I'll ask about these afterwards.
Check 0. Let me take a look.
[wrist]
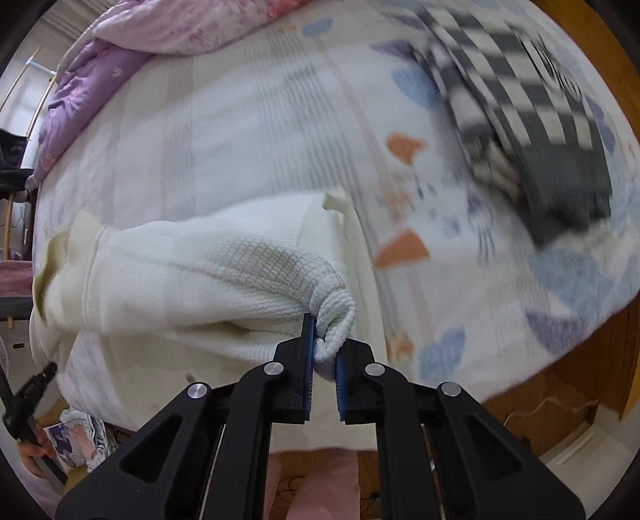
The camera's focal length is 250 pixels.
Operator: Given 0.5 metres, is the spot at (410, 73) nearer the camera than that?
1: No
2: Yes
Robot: 2: Yes
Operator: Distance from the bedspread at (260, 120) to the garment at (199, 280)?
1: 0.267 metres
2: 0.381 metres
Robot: 1: 0.267 metres
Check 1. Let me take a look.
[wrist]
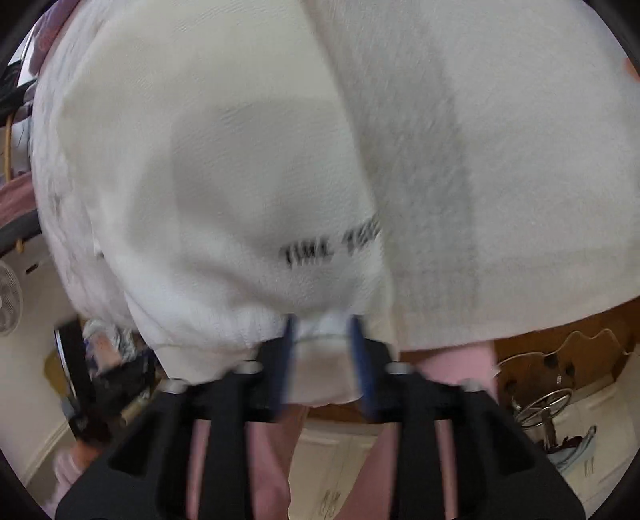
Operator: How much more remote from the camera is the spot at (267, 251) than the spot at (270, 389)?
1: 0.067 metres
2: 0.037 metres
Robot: 2: 0.037 metres
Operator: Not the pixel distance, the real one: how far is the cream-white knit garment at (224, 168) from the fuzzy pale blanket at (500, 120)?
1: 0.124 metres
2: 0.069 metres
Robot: 1: 0.124 metres
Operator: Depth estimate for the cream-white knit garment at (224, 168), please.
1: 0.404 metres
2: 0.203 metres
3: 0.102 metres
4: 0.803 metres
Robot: 3: 0.102 metres
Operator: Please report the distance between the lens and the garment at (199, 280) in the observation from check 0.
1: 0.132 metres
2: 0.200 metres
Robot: 1: 0.132 metres
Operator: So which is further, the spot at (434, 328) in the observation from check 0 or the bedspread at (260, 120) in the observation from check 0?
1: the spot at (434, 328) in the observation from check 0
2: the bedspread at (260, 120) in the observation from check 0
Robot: 2: the bedspread at (260, 120) in the observation from check 0
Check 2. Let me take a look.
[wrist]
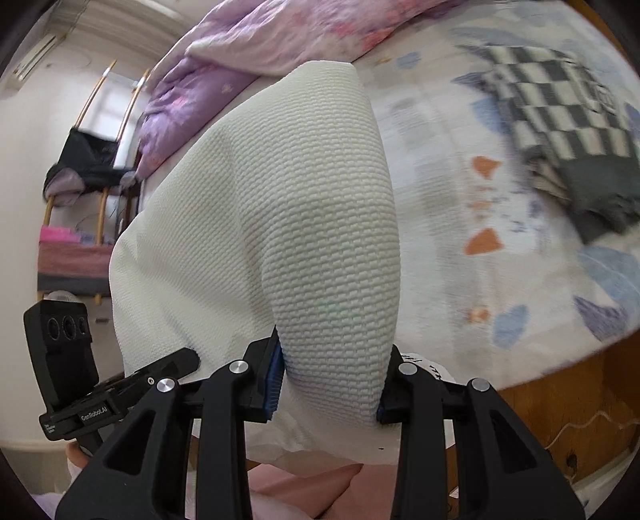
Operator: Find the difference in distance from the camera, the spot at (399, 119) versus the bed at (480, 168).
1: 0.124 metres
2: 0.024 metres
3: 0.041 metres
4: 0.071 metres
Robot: 4: 0.071 metres
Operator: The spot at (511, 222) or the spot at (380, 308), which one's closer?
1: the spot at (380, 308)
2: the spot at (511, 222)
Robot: 1: the spot at (380, 308)
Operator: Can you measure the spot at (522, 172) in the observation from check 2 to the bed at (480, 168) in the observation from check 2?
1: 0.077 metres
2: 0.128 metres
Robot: 1: 0.077 metres
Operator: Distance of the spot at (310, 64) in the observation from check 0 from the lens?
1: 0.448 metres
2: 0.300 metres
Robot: 2: 0.300 metres
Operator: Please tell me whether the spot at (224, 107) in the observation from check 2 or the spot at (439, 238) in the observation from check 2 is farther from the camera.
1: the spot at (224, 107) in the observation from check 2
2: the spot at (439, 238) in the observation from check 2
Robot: 1: the spot at (224, 107) in the observation from check 2
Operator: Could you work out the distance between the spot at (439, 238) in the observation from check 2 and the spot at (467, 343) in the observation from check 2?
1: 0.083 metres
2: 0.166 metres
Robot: 2: 0.166 metres
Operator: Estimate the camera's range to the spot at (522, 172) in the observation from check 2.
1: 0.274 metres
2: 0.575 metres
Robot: 1: 0.274 metres
